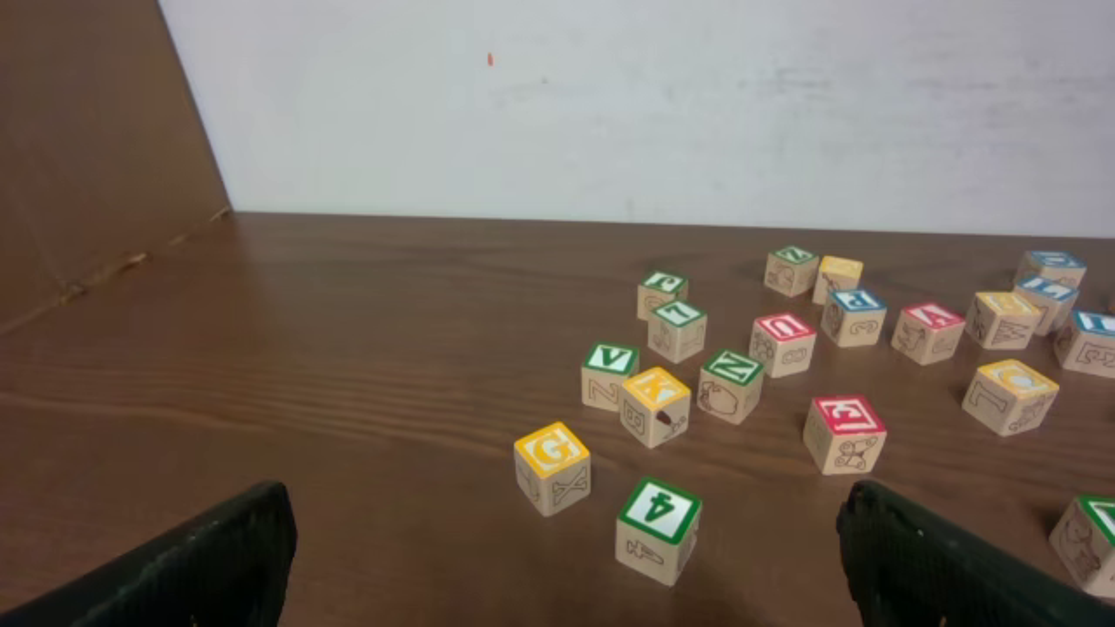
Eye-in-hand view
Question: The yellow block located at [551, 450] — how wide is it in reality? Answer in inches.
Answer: ~1.1 inches

